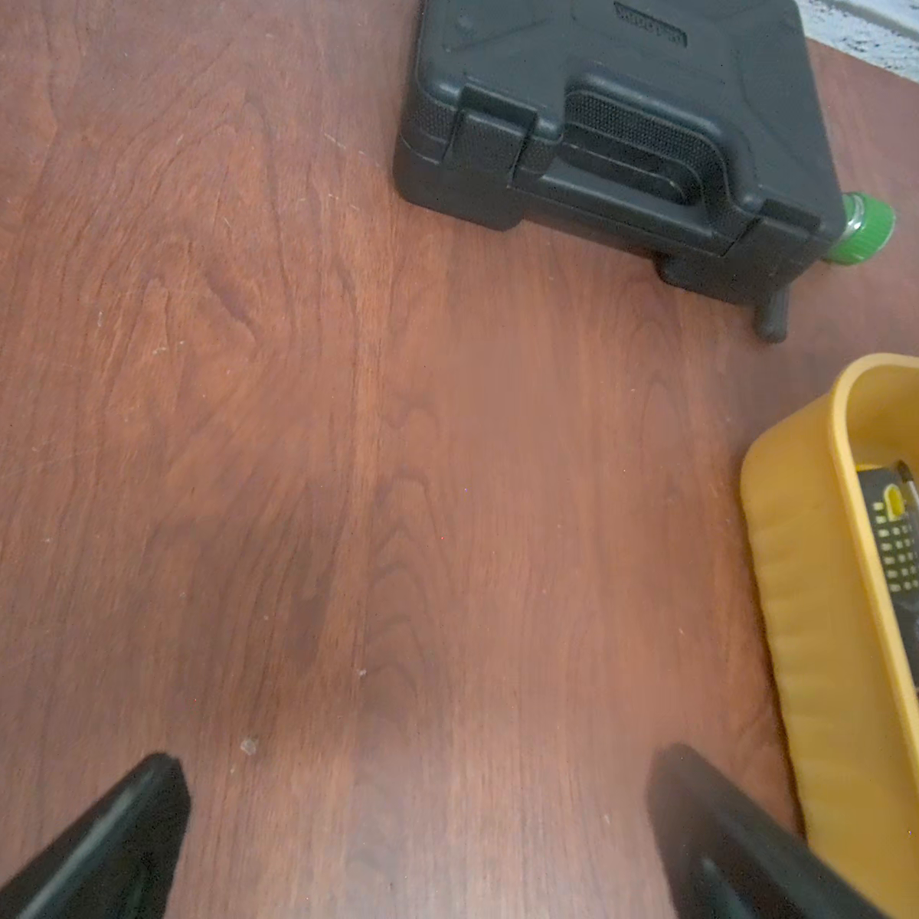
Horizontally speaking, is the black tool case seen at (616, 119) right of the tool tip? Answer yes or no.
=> Yes
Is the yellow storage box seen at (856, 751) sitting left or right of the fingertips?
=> Right
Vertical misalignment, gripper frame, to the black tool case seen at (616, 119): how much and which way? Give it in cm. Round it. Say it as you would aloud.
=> Twelve centimetres up
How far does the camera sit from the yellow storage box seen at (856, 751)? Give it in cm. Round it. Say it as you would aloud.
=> Nineteen centimetres
